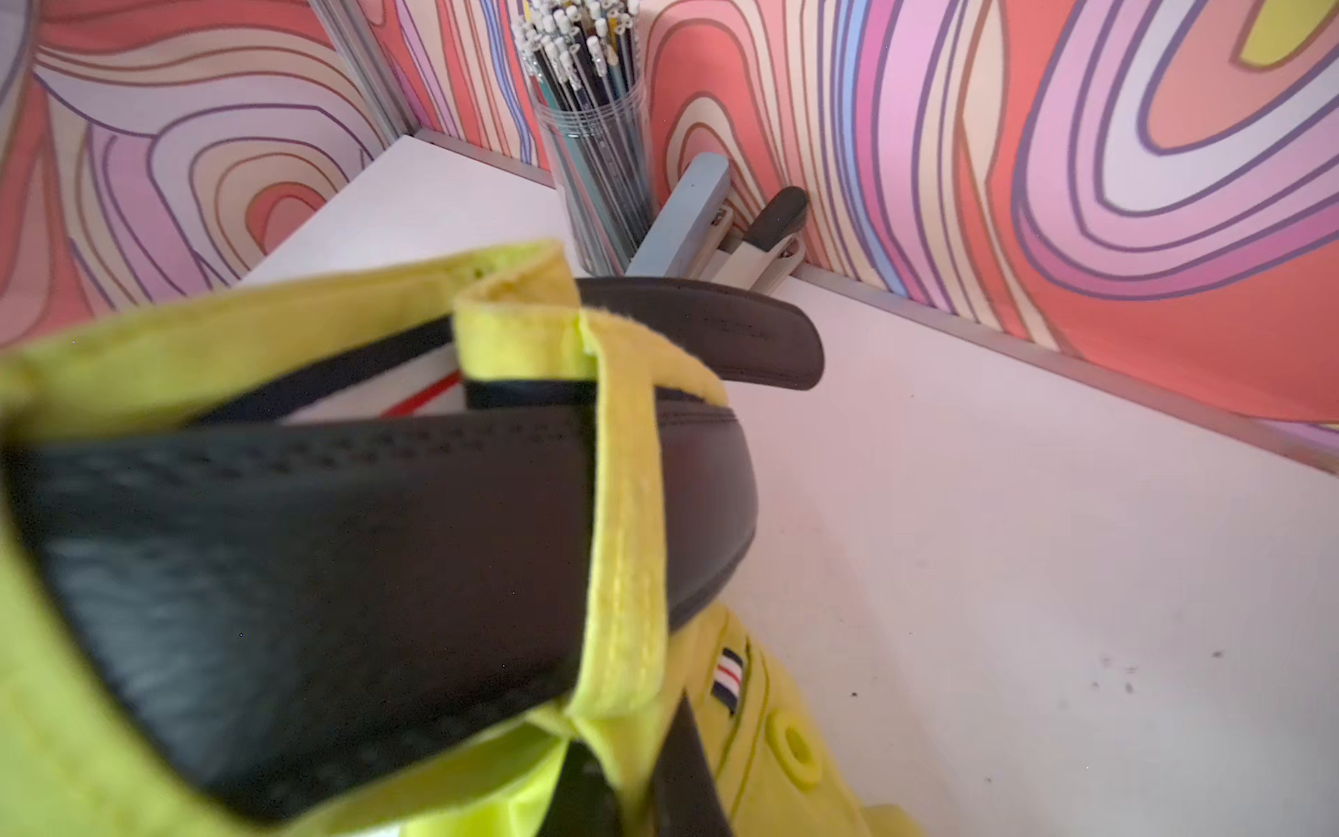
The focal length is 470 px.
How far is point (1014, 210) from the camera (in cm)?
33.8
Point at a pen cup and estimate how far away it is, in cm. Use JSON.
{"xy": [593, 141], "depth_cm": 34.4}
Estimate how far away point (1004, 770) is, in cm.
26.5
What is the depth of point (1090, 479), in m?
0.33
